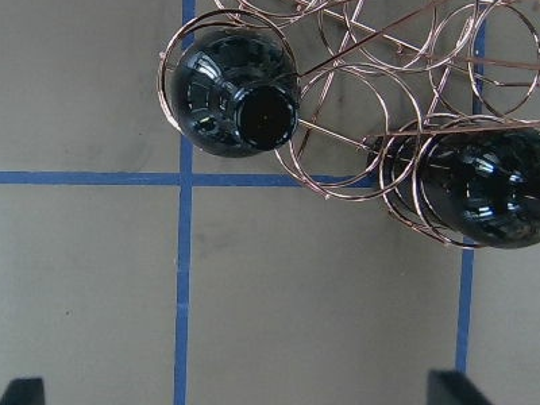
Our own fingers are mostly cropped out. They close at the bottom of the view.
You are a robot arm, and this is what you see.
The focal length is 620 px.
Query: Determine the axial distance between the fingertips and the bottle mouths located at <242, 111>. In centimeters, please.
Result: Around 9.1 centimeters forward.
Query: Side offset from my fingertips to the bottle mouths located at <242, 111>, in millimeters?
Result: Should be 10 millimeters to the right.
